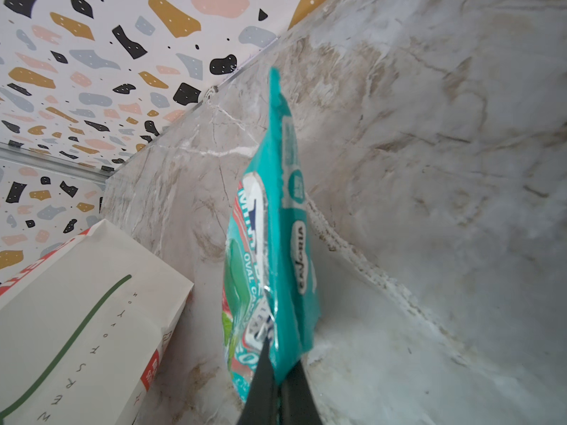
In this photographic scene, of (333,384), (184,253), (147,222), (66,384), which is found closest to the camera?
(333,384)

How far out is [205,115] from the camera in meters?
0.34

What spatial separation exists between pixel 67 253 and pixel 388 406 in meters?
0.26

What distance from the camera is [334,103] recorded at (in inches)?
7.34

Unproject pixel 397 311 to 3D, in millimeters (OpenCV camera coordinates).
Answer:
(61, 50, 131)

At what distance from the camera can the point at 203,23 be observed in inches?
10.92

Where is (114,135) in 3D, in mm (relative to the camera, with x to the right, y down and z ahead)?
(-384, -162, 530)

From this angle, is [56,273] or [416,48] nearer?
[416,48]

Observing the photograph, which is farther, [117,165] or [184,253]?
[117,165]

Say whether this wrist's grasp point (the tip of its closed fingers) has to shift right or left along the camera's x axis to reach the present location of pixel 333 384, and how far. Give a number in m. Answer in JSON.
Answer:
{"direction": "right", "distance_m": 0.033}

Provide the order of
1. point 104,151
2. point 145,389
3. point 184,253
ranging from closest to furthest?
point 145,389
point 184,253
point 104,151

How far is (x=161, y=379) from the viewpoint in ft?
0.92

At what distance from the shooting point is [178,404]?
25.0cm

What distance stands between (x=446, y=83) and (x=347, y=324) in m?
0.14

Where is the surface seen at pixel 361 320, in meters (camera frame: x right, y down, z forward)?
(0.046, 0.060, 0.142)

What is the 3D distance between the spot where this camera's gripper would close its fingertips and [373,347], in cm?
7.0

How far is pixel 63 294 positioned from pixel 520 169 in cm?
30.7

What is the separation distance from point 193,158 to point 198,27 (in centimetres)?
14.9

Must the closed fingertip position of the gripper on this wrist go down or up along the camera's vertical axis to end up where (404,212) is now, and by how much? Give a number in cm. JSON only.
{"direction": "up", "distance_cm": 5.0}

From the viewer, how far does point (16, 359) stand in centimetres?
15.9

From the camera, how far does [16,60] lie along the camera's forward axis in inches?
13.39

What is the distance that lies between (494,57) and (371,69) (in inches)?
2.69

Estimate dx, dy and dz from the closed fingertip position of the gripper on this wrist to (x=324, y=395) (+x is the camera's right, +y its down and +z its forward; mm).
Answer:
(28, 56, 54)

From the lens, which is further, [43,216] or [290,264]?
[43,216]

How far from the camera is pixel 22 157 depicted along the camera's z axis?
60.5 centimetres

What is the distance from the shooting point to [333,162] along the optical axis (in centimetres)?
17.6

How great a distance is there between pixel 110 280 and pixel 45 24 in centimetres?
31.6
